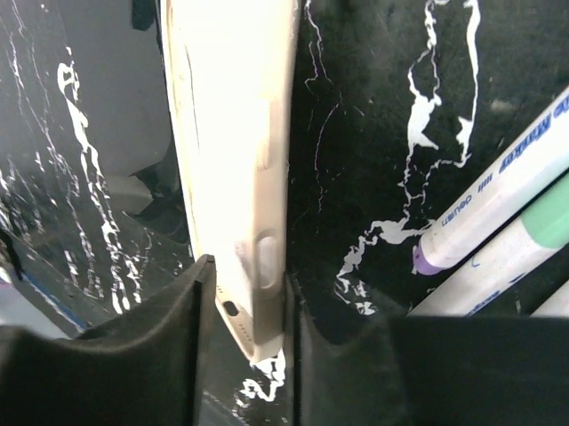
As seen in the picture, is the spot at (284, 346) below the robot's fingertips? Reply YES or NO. YES.
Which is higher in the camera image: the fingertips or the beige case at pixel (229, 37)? The beige case at pixel (229, 37).
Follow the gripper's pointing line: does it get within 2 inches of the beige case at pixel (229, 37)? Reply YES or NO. NO
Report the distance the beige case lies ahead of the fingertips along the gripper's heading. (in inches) About 0.7 inches.
